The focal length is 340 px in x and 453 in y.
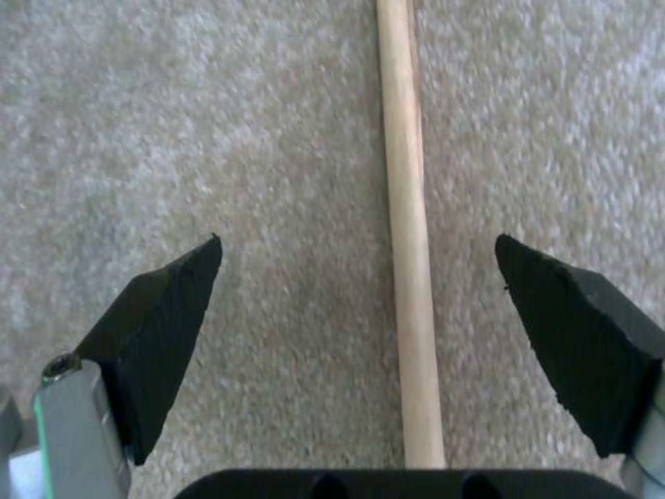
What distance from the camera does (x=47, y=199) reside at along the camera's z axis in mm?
170

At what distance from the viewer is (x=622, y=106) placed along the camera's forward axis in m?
0.144

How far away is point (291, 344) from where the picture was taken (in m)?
0.141

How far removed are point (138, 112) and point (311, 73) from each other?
0.092 m

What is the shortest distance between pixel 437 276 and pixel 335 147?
2.52 inches

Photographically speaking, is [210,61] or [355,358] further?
[210,61]

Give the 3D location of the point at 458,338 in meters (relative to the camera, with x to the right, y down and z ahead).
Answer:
(0.049, 0.026, 0.134)

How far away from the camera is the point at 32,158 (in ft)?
0.578

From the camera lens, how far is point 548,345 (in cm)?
9.6

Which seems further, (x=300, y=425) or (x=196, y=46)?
(x=196, y=46)

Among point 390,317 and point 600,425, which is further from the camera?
point 390,317

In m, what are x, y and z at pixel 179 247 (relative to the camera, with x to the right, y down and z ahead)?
(-0.073, -0.001, 0.157)

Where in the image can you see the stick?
(409, 242)

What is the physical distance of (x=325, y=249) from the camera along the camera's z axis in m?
0.148

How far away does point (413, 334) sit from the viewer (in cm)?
12.5

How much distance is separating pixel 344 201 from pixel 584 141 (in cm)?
10.5

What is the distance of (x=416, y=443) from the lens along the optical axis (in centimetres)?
11.9

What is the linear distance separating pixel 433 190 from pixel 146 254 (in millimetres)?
135
